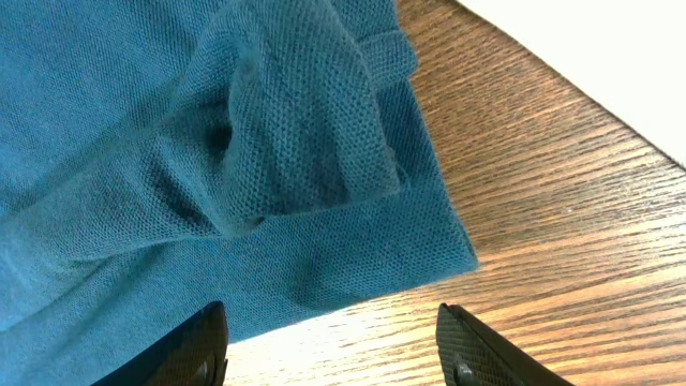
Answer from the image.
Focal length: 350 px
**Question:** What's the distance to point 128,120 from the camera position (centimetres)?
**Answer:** about 12.1 centimetres

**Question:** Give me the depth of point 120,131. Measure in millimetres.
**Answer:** about 123 millimetres

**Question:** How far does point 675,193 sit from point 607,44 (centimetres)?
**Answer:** about 4.4 centimetres

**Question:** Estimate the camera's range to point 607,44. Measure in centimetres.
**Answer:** about 8.1 centimetres

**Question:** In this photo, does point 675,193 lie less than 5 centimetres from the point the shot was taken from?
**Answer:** no

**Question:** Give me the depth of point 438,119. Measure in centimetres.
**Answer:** about 9.8 centimetres

